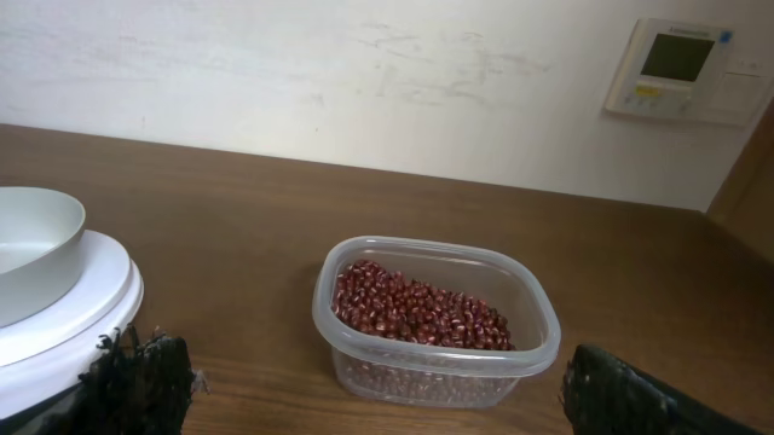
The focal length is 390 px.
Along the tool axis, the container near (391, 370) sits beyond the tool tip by 10.7 centimetres.
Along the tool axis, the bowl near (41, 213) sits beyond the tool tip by 19.5 centimetres.
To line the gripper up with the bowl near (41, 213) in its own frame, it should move 26.0 centimetres left and 4.9 centimetres down.
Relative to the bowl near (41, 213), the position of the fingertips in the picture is lower.
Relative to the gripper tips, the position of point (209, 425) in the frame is lower.
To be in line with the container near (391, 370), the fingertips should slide 0.4 centimetres right.
